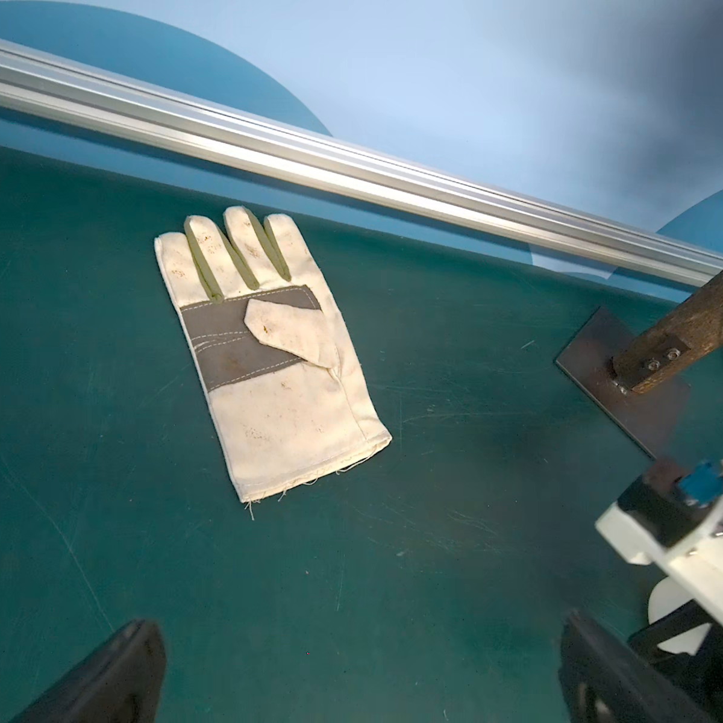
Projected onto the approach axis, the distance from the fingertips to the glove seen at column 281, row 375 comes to 0.23 meters.
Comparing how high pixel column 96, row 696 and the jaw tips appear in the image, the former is lower.
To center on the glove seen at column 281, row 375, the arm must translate left.
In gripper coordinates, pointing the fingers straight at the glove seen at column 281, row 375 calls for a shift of 0.06 meters to the left and 0.05 meters down.
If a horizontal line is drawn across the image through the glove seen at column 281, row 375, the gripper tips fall below it.
